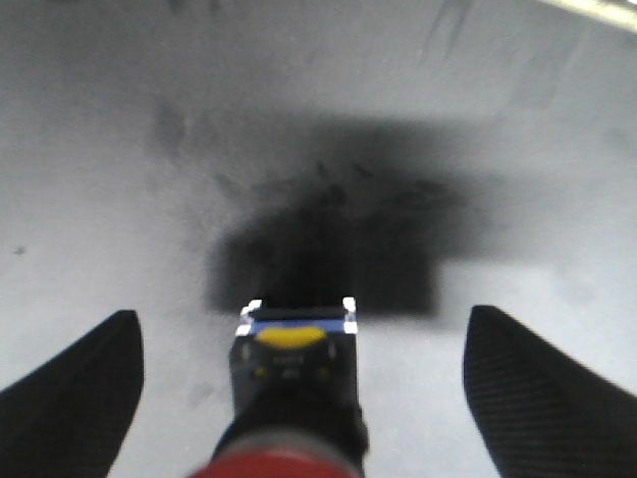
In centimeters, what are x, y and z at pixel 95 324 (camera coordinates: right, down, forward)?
(-7.1, 2.7, 16.2)

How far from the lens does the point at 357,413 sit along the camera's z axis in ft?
0.40

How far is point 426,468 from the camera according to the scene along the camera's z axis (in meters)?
0.17

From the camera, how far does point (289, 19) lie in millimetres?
140

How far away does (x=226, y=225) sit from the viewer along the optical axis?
0.503ft

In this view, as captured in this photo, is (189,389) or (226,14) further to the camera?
(189,389)

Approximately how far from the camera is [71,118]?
0.486 feet

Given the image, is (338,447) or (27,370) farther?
(27,370)

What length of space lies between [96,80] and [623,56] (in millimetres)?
149

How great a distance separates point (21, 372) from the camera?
0.547 feet

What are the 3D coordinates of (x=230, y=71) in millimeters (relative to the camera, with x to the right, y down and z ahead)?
(-25, -48, 144)

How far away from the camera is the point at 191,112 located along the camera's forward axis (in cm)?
14.6

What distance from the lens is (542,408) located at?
9.1 cm

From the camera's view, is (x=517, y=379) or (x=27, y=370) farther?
(x=27, y=370)

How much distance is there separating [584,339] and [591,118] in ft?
0.21

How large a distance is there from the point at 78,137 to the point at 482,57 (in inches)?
4.70

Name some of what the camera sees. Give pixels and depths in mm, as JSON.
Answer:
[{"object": "red-capped plastic push-button switch", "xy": [293, 412], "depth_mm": 109}]
